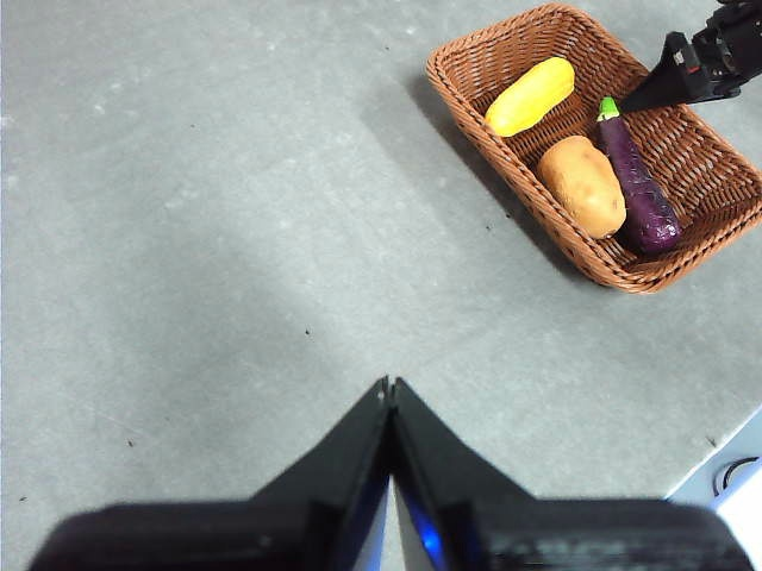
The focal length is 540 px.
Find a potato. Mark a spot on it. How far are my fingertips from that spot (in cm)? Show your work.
Where the fingertips would meet: pixel (389, 395), depth ≈ 13.3 cm
Potato: pixel (575, 171), depth ≈ 45.6 cm
Ahead = object depth − fingertip depth = 45.6 − 13.3 = 32.3 cm
Right of the fingertips ≈ 15.6 cm
Down from the fingertips ≈ -12.3 cm
Straight-line distance = √(ahead² + right² + down²) = √(32.3² + 15.6² + (-12.3)²) = 37.9 cm
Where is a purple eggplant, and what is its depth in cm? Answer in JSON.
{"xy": [651, 231], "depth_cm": 45.1}
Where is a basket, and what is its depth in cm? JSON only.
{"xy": [712, 187], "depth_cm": 47.8}
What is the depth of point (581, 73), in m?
0.550
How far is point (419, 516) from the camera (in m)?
0.086
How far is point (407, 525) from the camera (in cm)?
9.9
